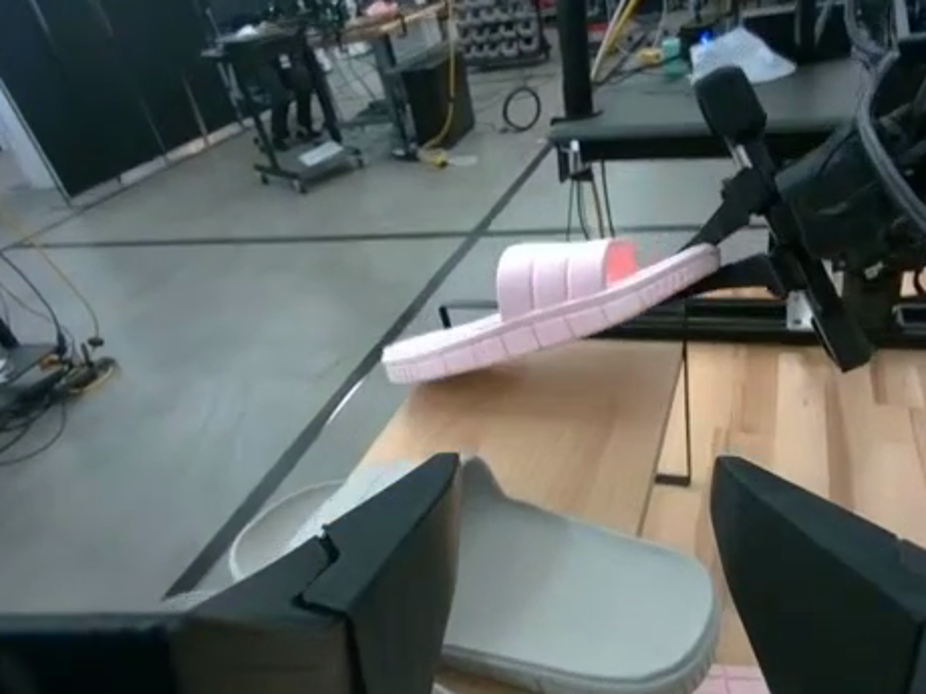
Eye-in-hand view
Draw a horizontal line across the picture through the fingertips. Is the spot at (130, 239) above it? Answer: Yes.
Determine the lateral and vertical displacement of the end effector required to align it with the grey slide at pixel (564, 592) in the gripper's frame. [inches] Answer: Right: 0.2 in, then down: 5.9 in.
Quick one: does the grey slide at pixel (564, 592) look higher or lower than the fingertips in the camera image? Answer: Lower.
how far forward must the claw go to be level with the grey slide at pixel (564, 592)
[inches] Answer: Approx. 6.2 in.
